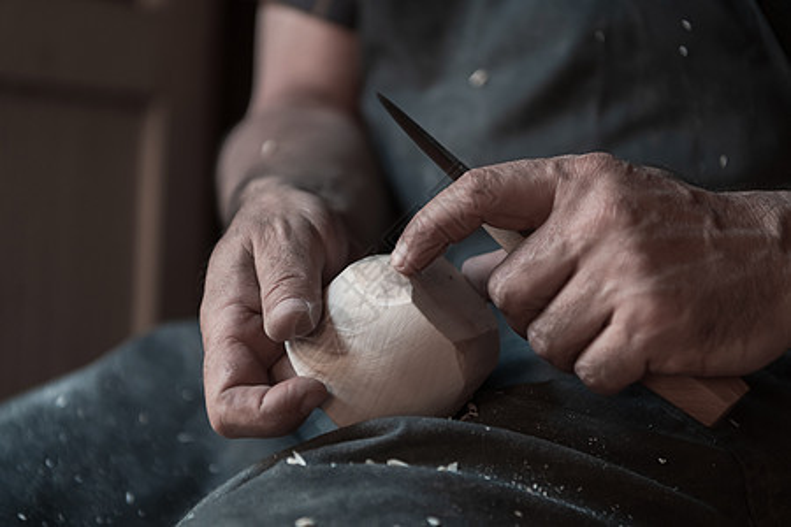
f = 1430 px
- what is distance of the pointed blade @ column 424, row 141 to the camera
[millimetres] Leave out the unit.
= 622
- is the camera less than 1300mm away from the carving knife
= Yes
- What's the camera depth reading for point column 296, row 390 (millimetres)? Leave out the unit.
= 584
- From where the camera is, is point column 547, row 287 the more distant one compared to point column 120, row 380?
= No
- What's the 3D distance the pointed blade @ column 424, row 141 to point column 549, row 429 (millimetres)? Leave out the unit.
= 136
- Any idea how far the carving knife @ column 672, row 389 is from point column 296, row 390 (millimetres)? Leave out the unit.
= 155
